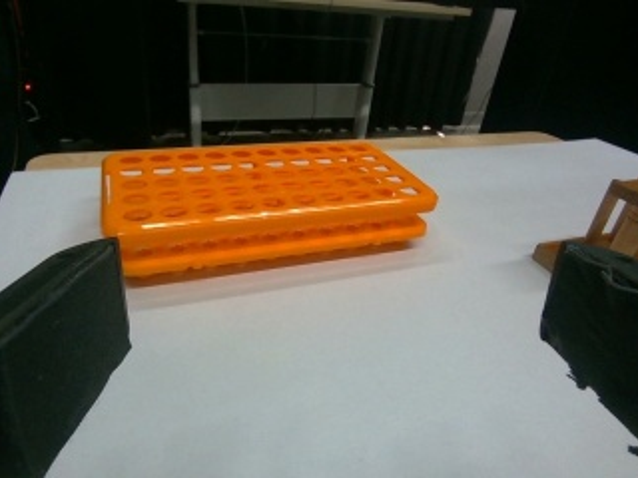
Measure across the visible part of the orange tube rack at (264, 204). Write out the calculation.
Actual span ≈ 24.3 cm
Edge pixels: (102, 221), (419, 179)
Span in pixels = √((419 - 102)² + (221 - 179)²) = 320 px
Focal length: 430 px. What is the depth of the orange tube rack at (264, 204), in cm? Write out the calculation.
Depth = focal length · actual span / span in pixels = 430 · 24.3 / 320 = 32.7 cm
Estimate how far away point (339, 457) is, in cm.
19.8
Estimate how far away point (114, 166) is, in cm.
32.9
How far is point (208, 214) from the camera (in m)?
0.288
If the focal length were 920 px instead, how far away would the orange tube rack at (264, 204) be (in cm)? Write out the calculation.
Depth = focal length · actual span / span in pixels = 920 · 24.3 / 320 = 69.9 cm
